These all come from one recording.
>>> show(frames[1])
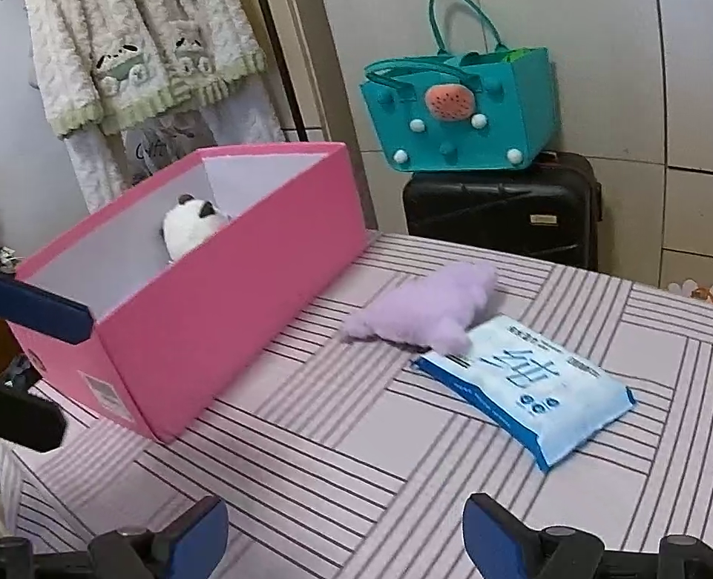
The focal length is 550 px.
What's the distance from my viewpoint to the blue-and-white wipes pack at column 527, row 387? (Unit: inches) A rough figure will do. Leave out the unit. 12
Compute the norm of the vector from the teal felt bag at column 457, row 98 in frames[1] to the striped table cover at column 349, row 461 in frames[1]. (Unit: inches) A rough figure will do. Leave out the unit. 29
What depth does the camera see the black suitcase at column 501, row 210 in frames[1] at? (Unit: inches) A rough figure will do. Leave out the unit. 38
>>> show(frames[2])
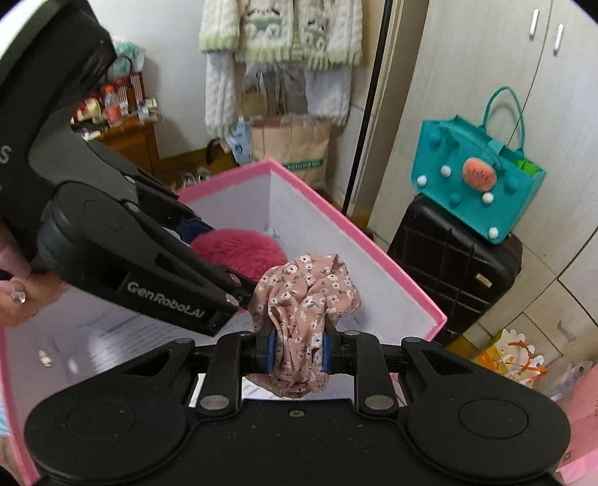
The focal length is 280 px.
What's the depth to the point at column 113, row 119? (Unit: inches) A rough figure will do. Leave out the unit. 33
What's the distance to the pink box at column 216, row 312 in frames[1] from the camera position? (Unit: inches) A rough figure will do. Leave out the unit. 15
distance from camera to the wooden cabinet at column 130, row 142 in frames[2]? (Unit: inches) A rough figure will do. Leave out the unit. 36
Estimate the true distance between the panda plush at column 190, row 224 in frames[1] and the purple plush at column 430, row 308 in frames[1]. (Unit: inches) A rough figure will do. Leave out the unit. 11
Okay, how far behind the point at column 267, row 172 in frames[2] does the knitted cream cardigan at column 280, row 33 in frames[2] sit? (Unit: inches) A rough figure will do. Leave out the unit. 16
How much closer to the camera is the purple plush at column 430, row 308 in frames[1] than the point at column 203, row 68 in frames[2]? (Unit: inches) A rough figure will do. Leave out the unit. 30
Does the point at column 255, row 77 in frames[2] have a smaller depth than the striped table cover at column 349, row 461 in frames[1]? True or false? false
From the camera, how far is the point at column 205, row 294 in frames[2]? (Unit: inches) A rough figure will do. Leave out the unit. 4
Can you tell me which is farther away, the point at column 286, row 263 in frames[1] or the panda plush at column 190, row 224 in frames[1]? panda plush at column 190, row 224 in frames[1]
